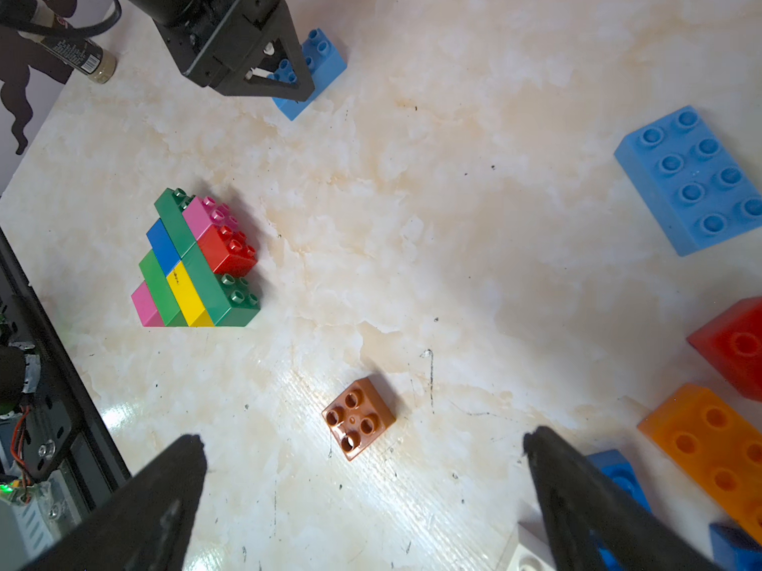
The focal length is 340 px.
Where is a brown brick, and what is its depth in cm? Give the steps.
Location: (359, 418)
Endpoints: (338, 396), (375, 438)
Apparent span = √((375 - 338)² + (438 - 396)²) = 56 px
Real span ≈ 3.2 cm
Distance = focal length × real span / apparent span = 340 × 3.2 / 56 = 19.4 cm
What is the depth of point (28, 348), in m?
0.350
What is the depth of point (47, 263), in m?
0.397
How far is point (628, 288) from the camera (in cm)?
18.4
